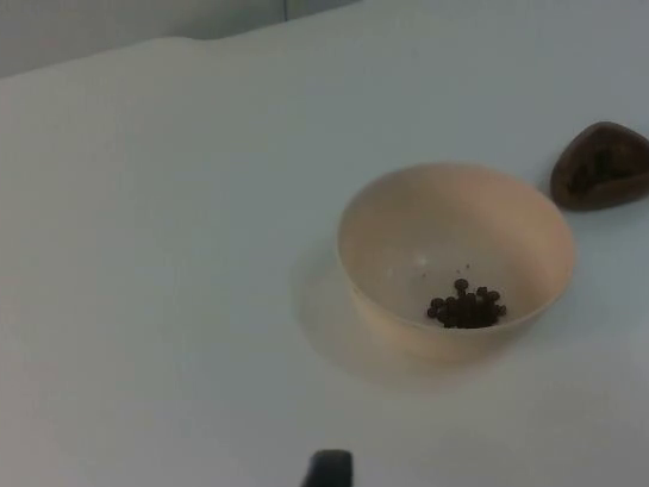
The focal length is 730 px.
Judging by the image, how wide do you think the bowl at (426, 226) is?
roughly 14.7 centimetres
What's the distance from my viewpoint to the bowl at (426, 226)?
roughly 51.8 centimetres
